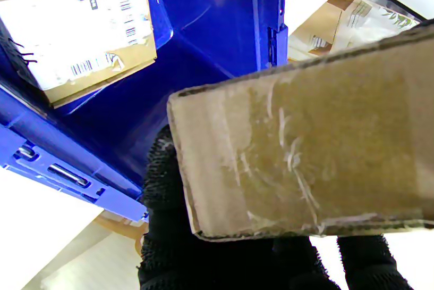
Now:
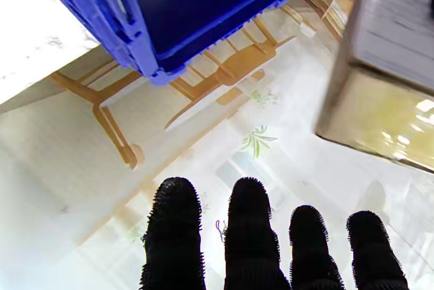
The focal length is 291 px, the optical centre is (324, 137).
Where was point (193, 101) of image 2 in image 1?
hidden
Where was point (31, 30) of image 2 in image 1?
[58, 195]
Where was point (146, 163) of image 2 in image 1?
out of view
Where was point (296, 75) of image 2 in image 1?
hidden
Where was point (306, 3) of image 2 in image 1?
hidden
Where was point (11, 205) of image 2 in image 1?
out of view
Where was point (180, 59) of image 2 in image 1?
hidden
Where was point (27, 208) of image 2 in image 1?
out of view
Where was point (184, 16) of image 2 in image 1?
hidden
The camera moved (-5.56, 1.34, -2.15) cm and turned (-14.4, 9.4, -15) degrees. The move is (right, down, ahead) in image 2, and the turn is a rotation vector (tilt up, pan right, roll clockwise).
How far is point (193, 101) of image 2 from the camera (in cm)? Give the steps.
In image 1: hidden, so can't triangulate
Depth by eye ≈ 60.5 cm
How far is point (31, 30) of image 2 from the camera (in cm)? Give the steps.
In image 1: (58, 195)
Lens distortion: too large to triangulate
Depth by eye ≈ 30.9 cm
